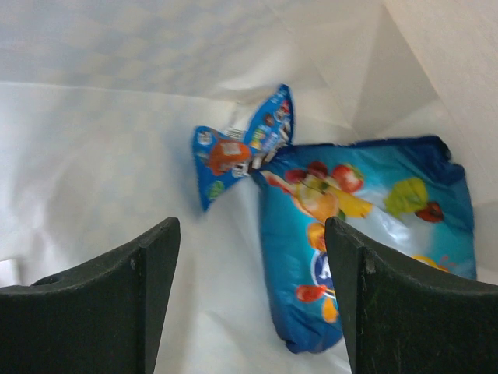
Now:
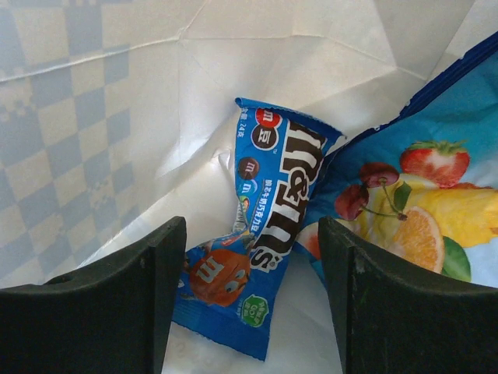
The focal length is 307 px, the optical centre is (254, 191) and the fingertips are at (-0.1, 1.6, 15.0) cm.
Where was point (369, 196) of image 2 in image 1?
[306, 178]
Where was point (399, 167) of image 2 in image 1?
[331, 172]
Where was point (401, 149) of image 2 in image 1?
[339, 162]
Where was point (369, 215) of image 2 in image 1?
[303, 186]
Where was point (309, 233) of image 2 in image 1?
[268, 174]
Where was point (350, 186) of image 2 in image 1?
[298, 169]
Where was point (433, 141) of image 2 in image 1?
[355, 167]
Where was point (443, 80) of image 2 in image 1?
[373, 142]
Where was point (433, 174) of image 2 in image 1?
[344, 184]
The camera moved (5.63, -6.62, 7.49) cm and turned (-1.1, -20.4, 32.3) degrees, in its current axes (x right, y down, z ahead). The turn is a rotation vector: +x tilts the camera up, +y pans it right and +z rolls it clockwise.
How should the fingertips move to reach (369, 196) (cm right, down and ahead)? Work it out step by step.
Match in image 1: (306, 178)
Lens distortion: small
Without the rotation = (306, 178) rotated by (1.1, 20.4, -32.3) degrees = (405, 108)
Shift in y = 108 − 196 = -88 px
Pixels from centre = 108 − 191 = -83 px
Depth = (focal length × move down − pixels from centre × move ahead) / shift = (307 × (-6.62) − (-83) × 7.49) / (-88) = (-2032.34 − (-621.67)) / (-88) = -1410.67 / (-88) = 16.0 cm
Right of the camera = (x − centre x) × depth / focal length = (369 − 254) × 16.0 / 307 = 6.0 cm
Down from the camera = (y − centre y) × depth / focal length = (196 − 191) × 16.0 / 307 = 0.3 cm
From the fingertips = (right, down, depth) − fingertips = (6.0, 0.3, 16.0) − (-0.1, 1.6, 15.0) = (6.1, -1.3, 1.0) cm
Between the fingers? no
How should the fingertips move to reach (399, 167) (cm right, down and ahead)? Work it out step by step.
Match in image 1: (331, 172)
Lens distortion: small
Without the rotation = (331, 172) rotated by (1.1, 20.4, -32.3) degrees = (429, 85)
Shift in y = 85 − 167 = -82 px
Pixels from centre = 85 − 191 = -106 px
Depth = (focal length × move down − pixels from centre × move ahead) / shift = (307 × (-6.62) − (-106) × 7.49) / (-82) = (-2032.34 − (-793.94)) / (-82) = -1238.4 / (-82) = 15.1 cm
Right of the camera = (x − centre x) × depth / focal length = (399 − 254) × 15.1 / 307 = 7.1 cm
Down from the camera = (y − centre y) × depth / focal length = (167 − 191) × 15.1 / 307 = -1.2 cm
From the fingertips = (right, down, depth) − fingertips = (7.1, -1.2, 15.1) − (-0.1, 1.6, 15.0) = (7.2, -2.8, 0.1) cm
Between the fingers? no
